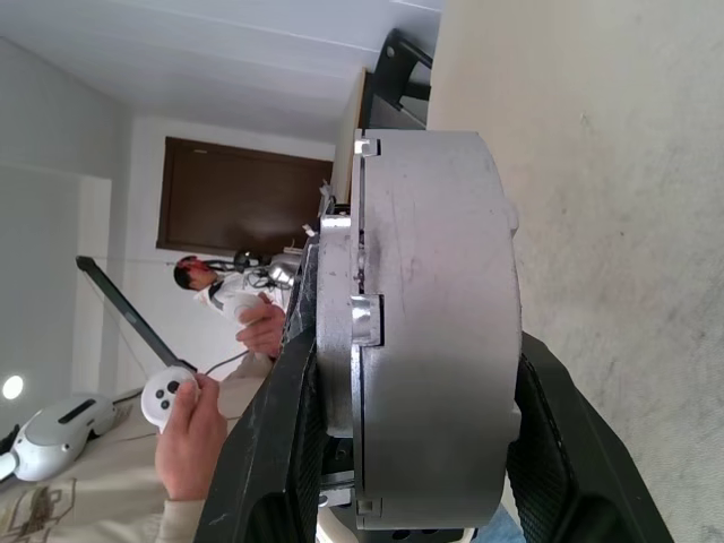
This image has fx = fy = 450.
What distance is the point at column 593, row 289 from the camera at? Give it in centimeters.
23.7 centimeters
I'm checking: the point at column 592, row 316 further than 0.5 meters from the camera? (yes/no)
No
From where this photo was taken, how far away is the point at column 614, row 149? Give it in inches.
9.2 inches
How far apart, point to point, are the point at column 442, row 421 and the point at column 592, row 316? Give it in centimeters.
19.7 centimeters
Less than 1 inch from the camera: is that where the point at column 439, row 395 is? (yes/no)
No
